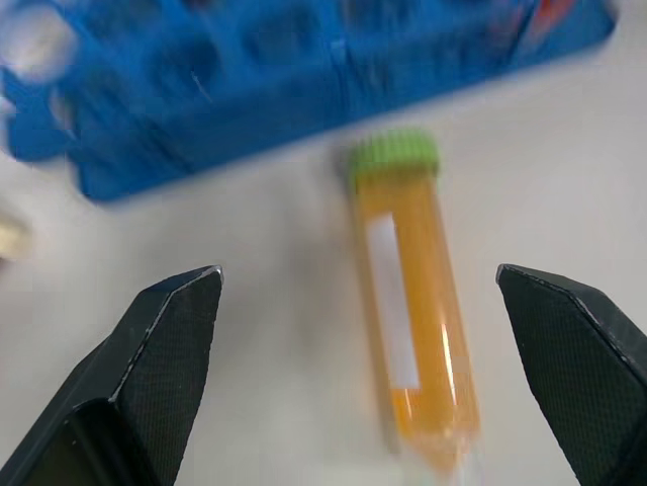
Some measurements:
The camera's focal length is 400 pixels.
Prompt: Give me the difference in range between the spot at pixel (168,199) and the spot at pixel (168,433), the first being farther.
Response: 11.3 centimetres

Prompt: At what distance from the camera does the spot at pixel (154,29) appear?
Response: 14.8 centimetres

Prompt: Would you say the spot at pixel (378,211) or the spot at pixel (168,466) is farther from the camera?
Response: the spot at pixel (378,211)

